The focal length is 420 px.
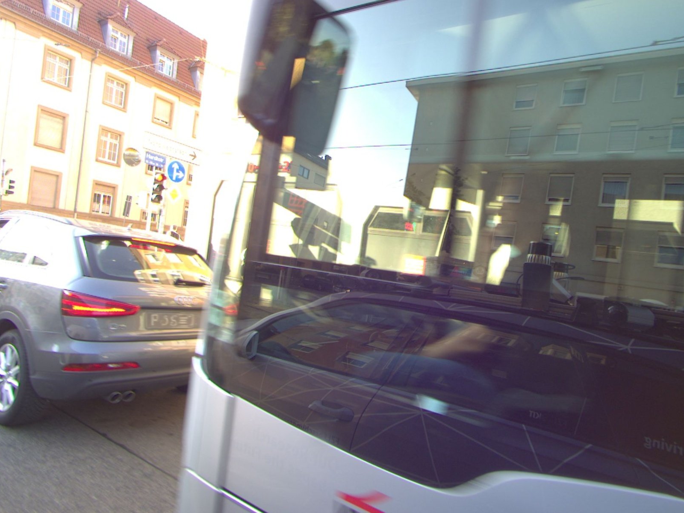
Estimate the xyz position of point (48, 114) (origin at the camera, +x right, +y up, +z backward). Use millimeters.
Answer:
(-16986, 7885, -25267)

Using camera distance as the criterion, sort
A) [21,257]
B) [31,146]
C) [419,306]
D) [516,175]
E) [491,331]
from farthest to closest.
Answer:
[31,146], [21,257], [491,331], [419,306], [516,175]

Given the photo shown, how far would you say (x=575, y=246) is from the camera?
3.62 feet

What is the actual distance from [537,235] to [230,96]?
34.8 inches

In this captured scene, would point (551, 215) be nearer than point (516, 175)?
Yes

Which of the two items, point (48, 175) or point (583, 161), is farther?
point (48, 175)

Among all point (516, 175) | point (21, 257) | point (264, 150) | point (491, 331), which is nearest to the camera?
point (516, 175)

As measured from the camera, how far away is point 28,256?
343 centimetres

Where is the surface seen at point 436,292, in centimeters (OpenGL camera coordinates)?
(50, -18, -218)

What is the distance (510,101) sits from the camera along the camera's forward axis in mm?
1097

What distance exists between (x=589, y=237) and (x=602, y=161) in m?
0.19

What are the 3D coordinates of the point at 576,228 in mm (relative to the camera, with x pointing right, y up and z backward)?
(599, 68, -1056)

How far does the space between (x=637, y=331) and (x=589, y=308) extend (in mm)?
699

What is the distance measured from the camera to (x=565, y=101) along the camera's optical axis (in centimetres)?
104

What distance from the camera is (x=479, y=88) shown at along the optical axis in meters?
1.07

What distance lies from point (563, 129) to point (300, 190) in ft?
2.49

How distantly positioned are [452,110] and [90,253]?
3.15 meters

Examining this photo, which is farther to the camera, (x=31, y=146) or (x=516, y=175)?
(x=31, y=146)

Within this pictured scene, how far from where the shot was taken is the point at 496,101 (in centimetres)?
113

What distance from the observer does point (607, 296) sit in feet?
3.24

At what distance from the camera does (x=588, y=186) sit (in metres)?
1.04

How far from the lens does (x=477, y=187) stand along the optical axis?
1076 mm

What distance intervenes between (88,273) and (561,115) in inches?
125
